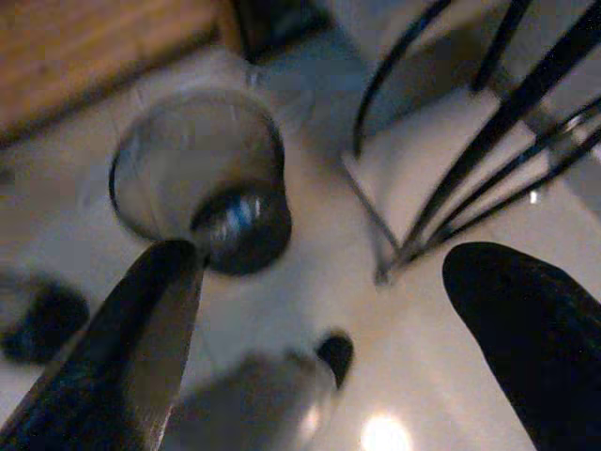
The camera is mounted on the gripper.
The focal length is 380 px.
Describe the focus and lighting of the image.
Blurry and dim, with a bright glare spot near the bottom.
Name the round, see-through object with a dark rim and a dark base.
It looks like a transparent container, such as a bin or a cup, tipped on its side.
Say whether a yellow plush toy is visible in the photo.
No, there is no yellow plush toy in view.
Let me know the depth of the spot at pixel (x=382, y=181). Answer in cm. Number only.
65.1
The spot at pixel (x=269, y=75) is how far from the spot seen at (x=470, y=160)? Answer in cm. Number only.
59.1
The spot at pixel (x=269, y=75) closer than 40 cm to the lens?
no
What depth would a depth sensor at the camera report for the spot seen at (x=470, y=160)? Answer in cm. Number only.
33.3
